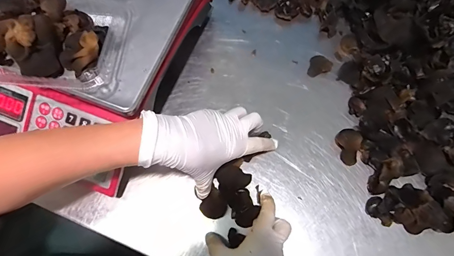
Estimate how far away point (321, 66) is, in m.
0.478
